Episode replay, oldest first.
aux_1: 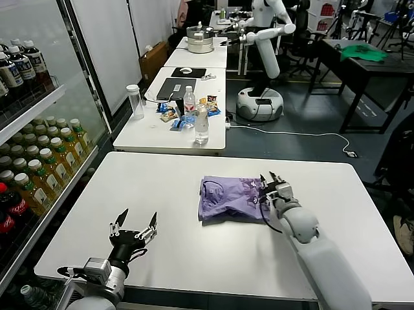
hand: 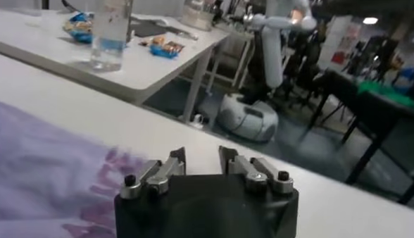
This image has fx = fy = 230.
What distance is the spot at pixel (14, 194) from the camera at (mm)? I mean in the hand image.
181 mm
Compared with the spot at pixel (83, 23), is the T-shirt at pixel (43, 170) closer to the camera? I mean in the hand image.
yes
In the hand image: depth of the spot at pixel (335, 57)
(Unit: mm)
4471 mm
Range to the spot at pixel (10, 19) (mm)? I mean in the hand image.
655 mm
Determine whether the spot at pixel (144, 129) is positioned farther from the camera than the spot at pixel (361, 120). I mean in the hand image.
no
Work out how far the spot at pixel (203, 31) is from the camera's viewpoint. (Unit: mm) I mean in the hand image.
1957 mm
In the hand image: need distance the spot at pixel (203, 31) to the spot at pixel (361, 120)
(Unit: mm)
1525 mm
